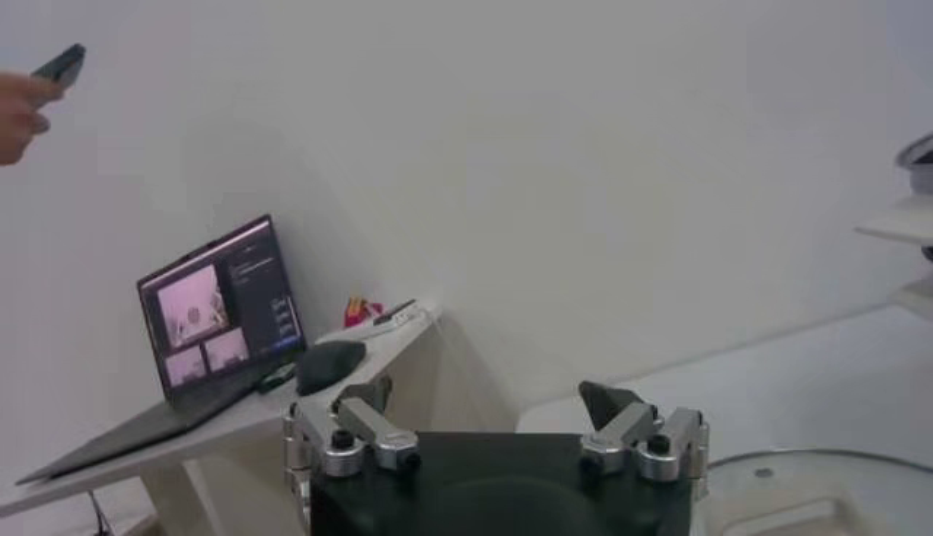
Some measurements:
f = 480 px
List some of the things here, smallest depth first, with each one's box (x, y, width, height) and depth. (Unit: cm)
black computer mouse: [296, 341, 70, 55]; 49.8 cm
white power strip: [315, 303, 109, 41]; 68.5 cm
black laptop: [16, 216, 290, 268]; 85.2 cm

